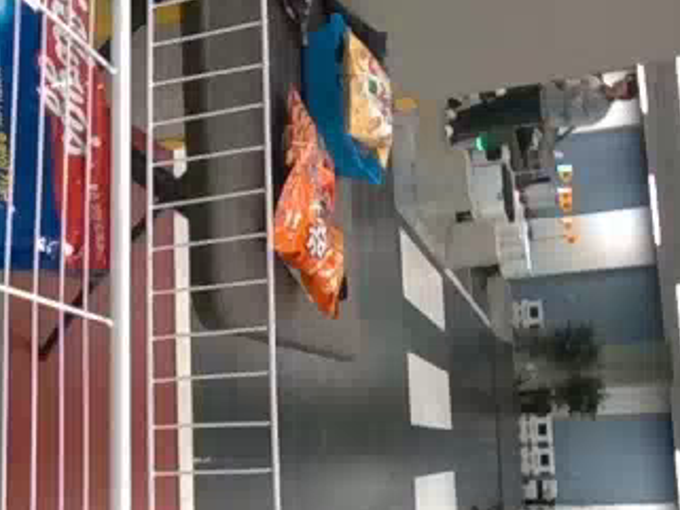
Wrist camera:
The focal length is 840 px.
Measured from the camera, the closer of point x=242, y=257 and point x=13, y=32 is point x=13, y=32.
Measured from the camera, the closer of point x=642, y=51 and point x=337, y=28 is point x=337, y=28.
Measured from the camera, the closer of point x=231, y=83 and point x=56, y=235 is point x=56, y=235.
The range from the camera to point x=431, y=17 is 1.98 m.
